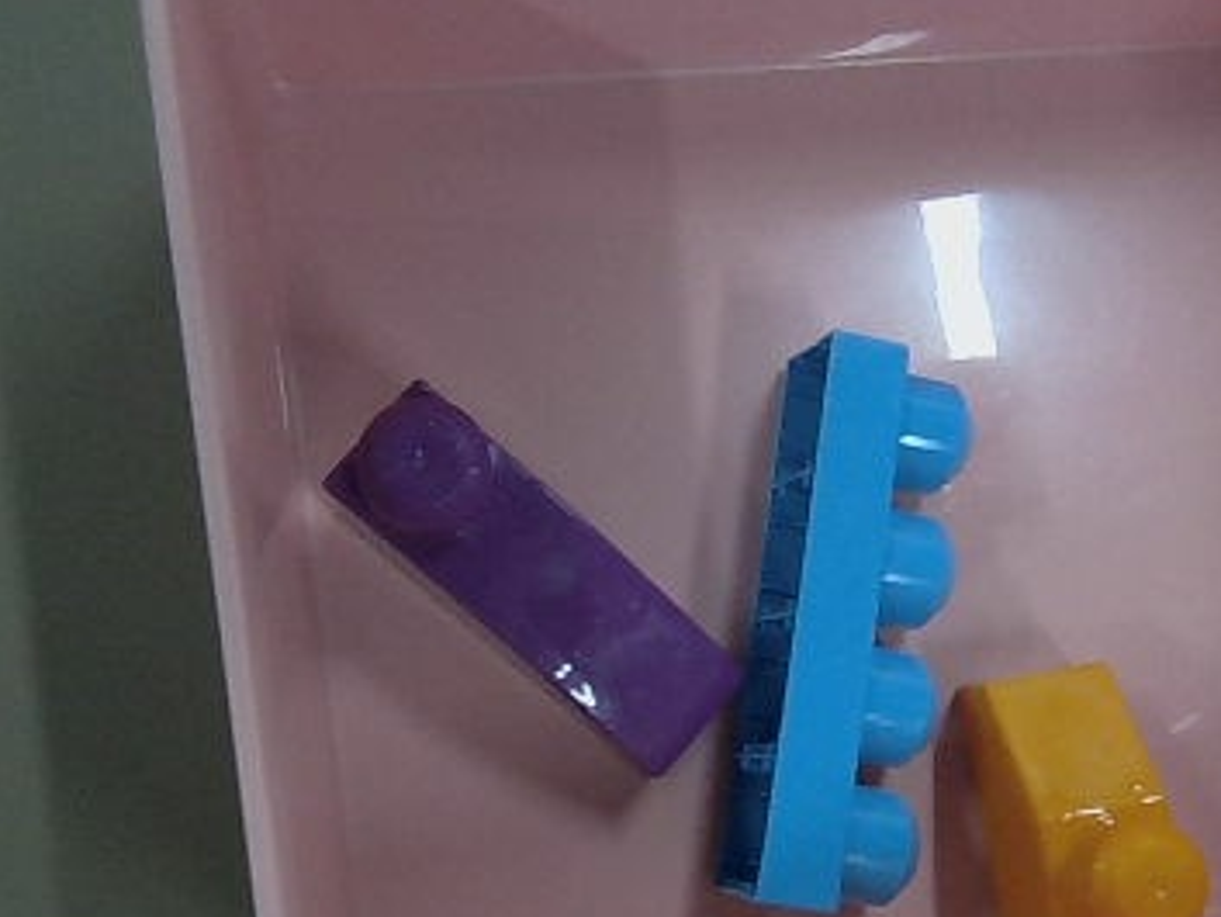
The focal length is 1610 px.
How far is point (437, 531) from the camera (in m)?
0.323
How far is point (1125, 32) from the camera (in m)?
0.405
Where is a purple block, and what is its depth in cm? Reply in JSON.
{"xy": [423, 475], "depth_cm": 31.6}
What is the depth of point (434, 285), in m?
0.376
